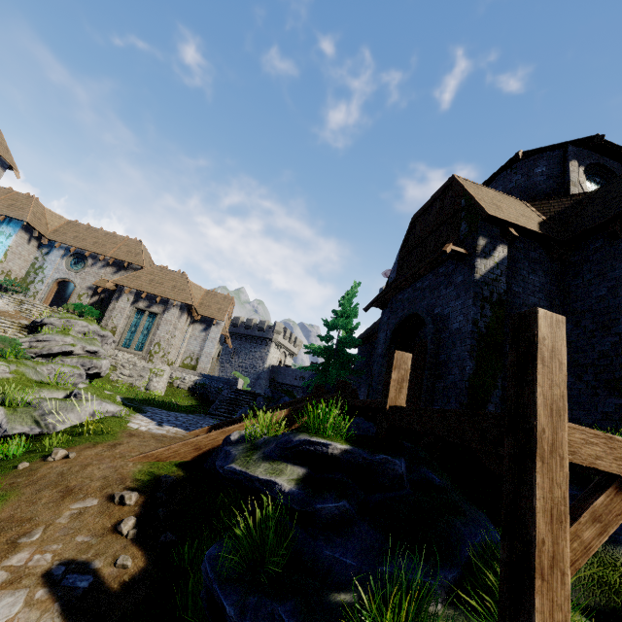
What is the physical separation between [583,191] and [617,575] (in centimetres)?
1304

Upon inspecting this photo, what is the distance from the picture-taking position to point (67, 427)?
913cm

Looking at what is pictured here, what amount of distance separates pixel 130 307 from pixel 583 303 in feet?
95.2

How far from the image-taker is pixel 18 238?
86.8ft

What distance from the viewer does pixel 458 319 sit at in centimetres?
875

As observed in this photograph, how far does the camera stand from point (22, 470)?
6.47 m

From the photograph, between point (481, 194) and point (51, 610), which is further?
point (481, 194)

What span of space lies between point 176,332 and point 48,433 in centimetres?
1850

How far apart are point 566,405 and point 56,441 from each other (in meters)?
9.98

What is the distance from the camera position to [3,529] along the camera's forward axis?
16.4 ft

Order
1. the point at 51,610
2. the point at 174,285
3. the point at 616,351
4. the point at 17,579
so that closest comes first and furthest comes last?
1. the point at 51,610
2. the point at 17,579
3. the point at 616,351
4. the point at 174,285

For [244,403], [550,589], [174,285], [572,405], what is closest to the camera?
[550,589]

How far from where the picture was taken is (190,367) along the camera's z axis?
2902cm

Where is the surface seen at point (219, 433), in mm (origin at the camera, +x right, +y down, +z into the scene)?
(-2247, 3008, 7609)

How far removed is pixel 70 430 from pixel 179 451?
411cm

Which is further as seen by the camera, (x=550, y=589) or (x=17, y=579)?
(x=17, y=579)

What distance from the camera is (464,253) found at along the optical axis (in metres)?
8.93

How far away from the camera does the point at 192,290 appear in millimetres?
31109

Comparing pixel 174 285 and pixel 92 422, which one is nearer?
pixel 92 422

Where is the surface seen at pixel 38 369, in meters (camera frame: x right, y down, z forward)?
(-10.17, 2.19, 11.60)

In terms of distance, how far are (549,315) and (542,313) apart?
78 mm

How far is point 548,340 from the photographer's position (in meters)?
3.00

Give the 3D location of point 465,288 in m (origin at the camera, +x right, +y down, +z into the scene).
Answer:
(4.39, -0.65, 8.86)
